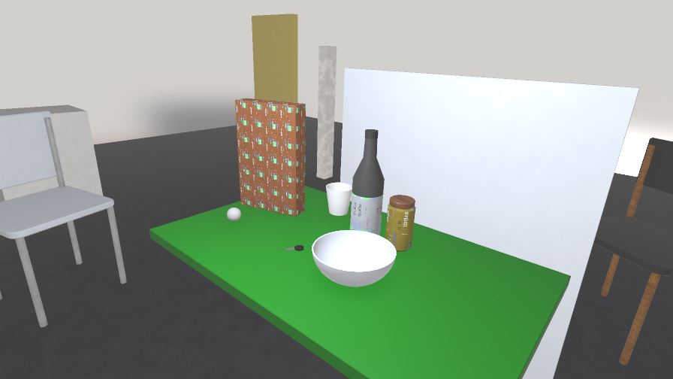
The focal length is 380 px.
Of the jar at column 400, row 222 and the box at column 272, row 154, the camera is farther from the box.
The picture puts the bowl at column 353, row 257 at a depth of 89 centimeters.
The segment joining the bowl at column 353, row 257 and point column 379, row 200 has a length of 15 centimeters.
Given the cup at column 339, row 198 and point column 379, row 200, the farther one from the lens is the cup at column 339, row 198.
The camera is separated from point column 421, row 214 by 141 centimeters.
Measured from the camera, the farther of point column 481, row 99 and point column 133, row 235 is point column 133, row 235.
